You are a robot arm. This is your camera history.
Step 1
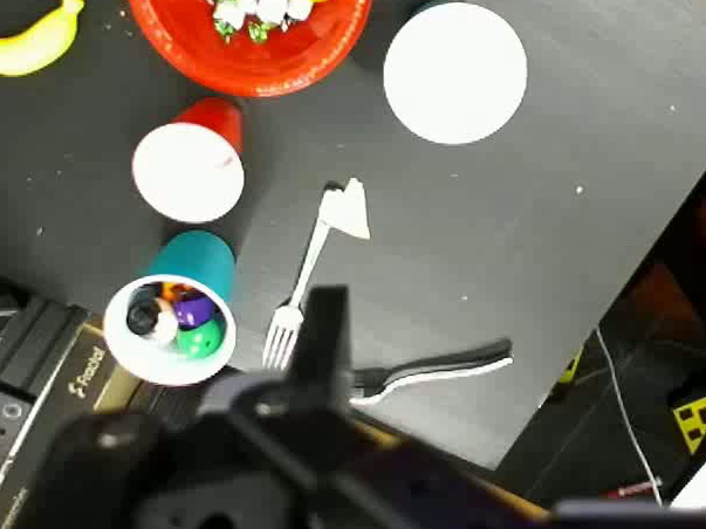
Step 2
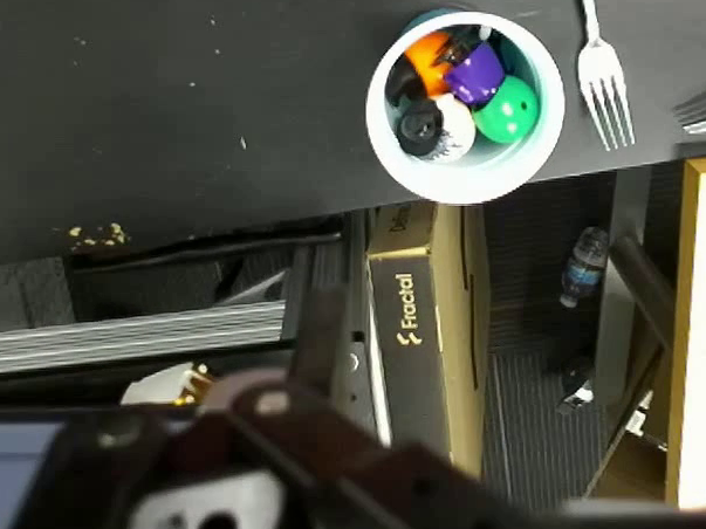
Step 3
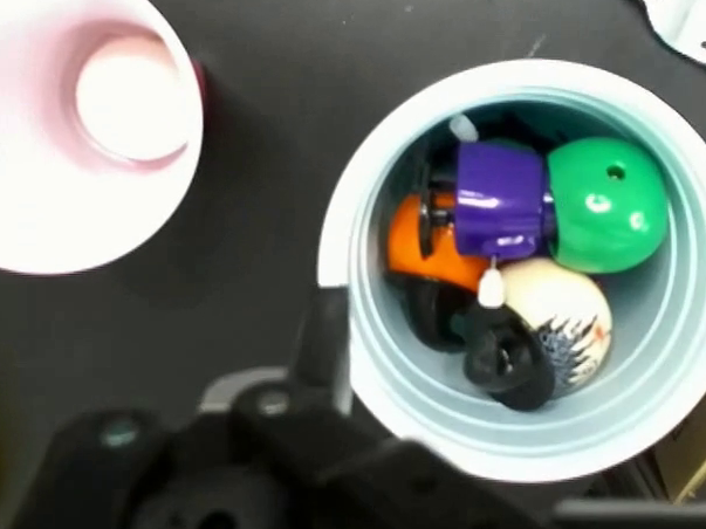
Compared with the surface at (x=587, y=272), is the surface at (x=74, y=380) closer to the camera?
no
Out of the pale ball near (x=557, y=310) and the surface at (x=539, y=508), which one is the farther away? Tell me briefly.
It's the surface at (x=539, y=508).
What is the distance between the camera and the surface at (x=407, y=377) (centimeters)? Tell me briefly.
Roughly 21.3 centimeters.
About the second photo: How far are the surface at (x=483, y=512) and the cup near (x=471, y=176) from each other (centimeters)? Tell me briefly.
36.5 centimeters
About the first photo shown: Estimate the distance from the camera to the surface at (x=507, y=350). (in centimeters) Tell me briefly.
Roughly 82.3 centimeters.
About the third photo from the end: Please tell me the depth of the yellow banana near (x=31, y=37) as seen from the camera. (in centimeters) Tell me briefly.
I'd say 66.2 centimeters.
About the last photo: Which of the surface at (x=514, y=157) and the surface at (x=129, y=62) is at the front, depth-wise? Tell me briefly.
That would be the surface at (x=514, y=157).
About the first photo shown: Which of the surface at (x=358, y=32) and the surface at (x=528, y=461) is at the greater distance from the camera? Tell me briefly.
The surface at (x=528, y=461) is further.
